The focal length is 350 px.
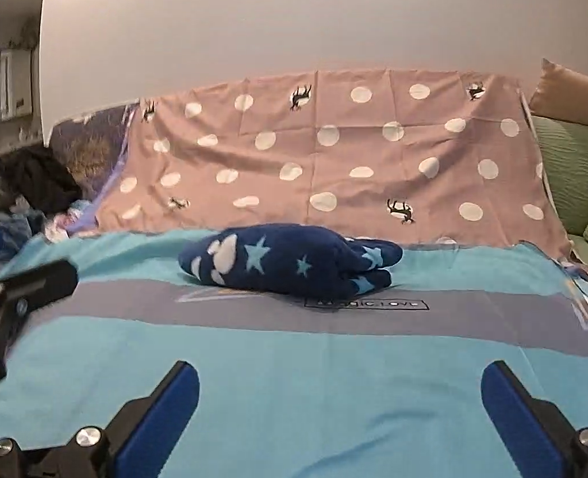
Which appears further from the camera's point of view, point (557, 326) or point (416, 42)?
point (416, 42)

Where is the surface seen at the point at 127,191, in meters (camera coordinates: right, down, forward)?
(-0.570, -0.166, 1.109)

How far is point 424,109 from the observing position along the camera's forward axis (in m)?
1.03

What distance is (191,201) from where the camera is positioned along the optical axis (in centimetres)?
95.3

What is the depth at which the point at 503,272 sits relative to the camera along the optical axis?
57.8 cm

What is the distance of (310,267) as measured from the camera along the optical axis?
474 millimetres

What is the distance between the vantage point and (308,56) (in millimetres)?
1169

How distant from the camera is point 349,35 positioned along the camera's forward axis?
1.12 m

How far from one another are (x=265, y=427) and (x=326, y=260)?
24.9 cm

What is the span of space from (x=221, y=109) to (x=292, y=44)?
0.35 m

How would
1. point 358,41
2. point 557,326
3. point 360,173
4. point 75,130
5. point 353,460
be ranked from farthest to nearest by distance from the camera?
point 75,130, point 358,41, point 360,173, point 557,326, point 353,460

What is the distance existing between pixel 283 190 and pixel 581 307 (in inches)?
29.76

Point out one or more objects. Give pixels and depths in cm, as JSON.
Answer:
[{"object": "sheet", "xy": [338, 444], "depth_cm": 24.4}]

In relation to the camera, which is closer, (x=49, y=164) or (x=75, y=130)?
(x=49, y=164)

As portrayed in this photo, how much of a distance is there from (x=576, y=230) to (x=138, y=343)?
125.2cm

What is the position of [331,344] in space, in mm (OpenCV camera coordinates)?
(40, 115, 374)

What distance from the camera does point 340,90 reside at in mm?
1107

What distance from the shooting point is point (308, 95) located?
1123 mm
